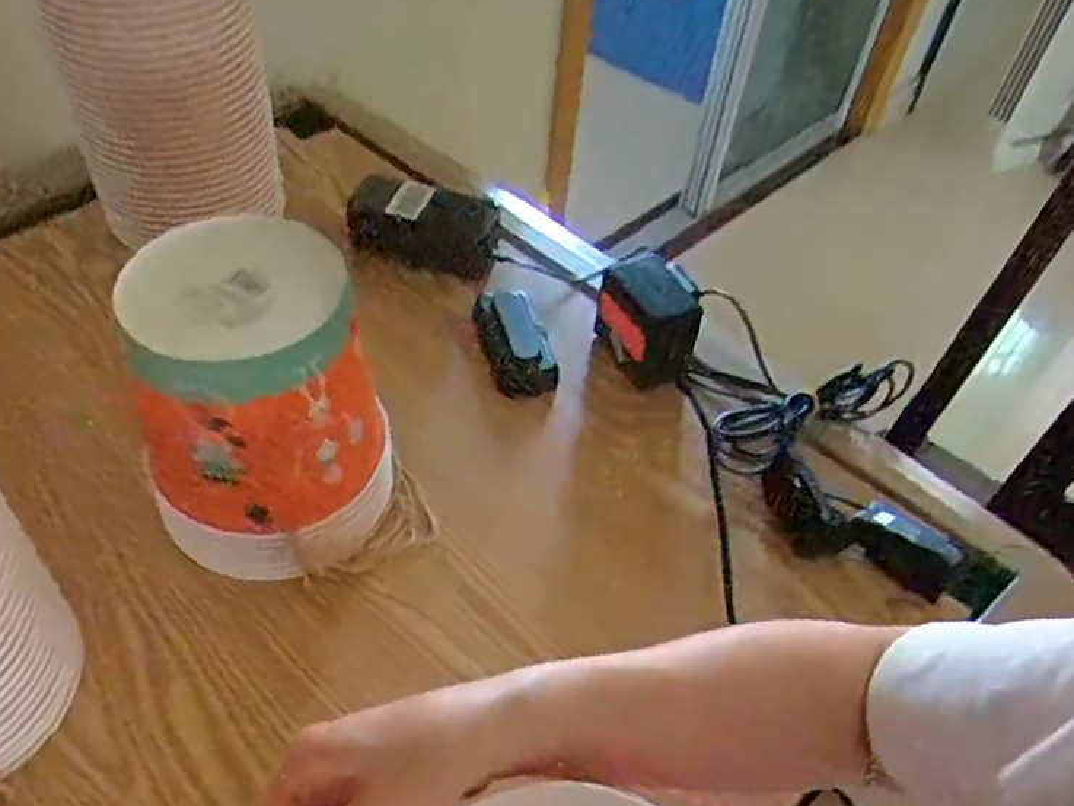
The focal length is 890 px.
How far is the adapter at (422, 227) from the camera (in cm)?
80.5
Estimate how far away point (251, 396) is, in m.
0.499
